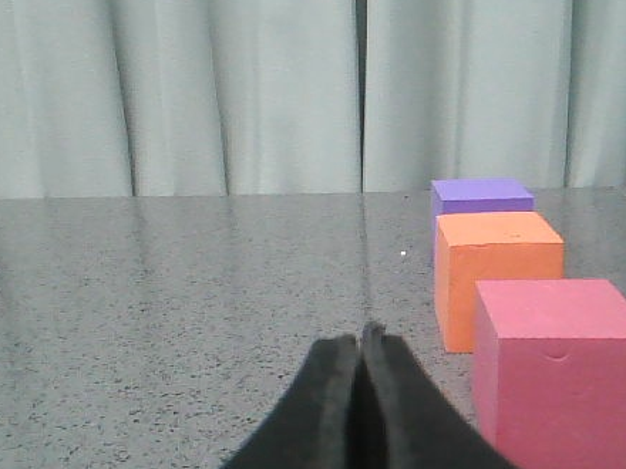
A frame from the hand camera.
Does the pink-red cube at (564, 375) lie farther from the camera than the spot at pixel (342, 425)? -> Yes
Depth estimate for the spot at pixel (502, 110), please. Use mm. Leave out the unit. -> 696
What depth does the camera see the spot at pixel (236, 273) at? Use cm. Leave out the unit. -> 51.3
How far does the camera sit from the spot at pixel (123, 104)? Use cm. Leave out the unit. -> 72.9
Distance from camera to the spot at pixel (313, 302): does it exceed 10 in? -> Yes
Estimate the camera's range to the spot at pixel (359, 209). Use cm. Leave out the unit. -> 67.1
